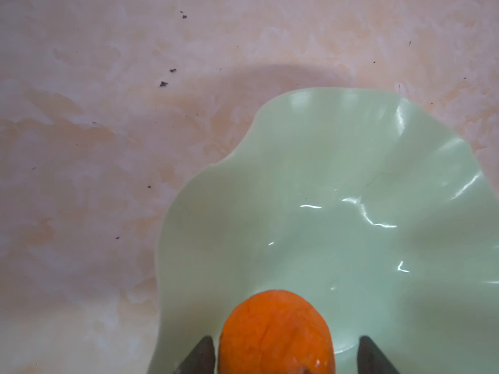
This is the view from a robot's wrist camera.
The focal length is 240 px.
Operator: Compute the depth of the small round orange ball seen at (x=274, y=355) in camera coordinates.
Robot: 3.2 inches.
Operator: What's the lateral misalignment of the small round orange ball seen at (x=274, y=355) relative to the jaws?
Robot: 0.1 inches left.
